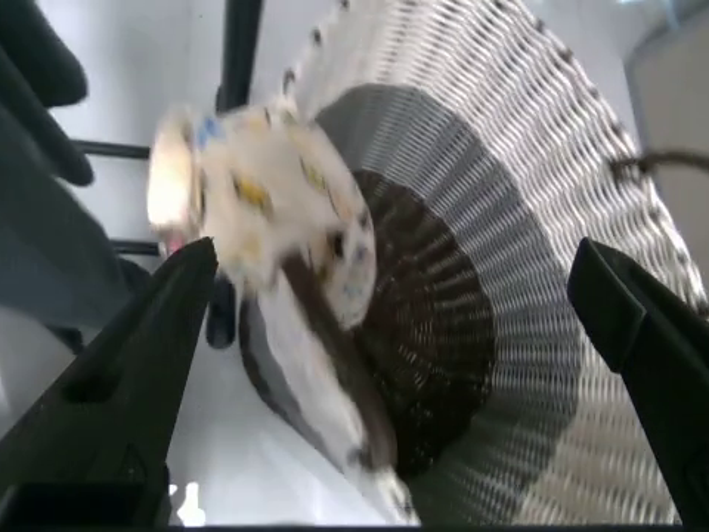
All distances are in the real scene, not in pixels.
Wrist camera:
Between the spot at pixel 562,238 and the spot at pixel 305,448, how far is it? Answer in a sentence. Answer: The distance is about 448mm.
From the camera's point of view, is the spot at pixel 305,448 or the spot at pixel 454,43 farther away? Answer in a sentence. Answer: That's the spot at pixel 305,448.
Which is further into the scene, the spot at pixel 562,238 or the spot at pixel 316,476? Answer in a sentence. Answer: The spot at pixel 316,476 is deeper.
Of the spot at pixel 627,173 and the spot at pixel 480,481, which sits deeper in the scene? Tell me briefly. Answer: The spot at pixel 480,481, by depth.
how far away is the spot at pixel 454,43 from the spot at pixel 158,105
Tell me briefly. Answer: Straight line: 479mm.
What's the range from the camera to the spot at pixel 158,105? Answer in a sentence. Answer: It's 714mm away.
Could you work out the distance between the spot at pixel 316,476 and the spot at pixel 480,481? Tell me briefly. Answer: Looks like 258mm.
